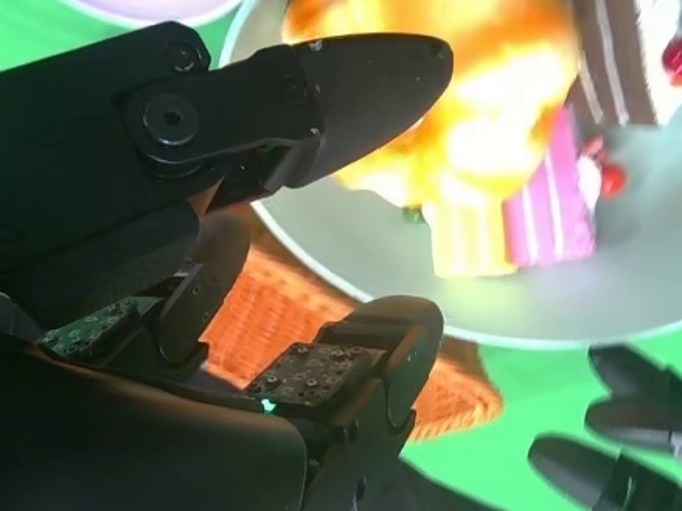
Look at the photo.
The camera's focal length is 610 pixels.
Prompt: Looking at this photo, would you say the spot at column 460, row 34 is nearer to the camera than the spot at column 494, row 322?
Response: Yes.

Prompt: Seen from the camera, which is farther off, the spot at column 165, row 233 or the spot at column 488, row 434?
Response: The spot at column 488, row 434.

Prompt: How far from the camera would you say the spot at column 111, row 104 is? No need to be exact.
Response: Approx. 0.08 meters.

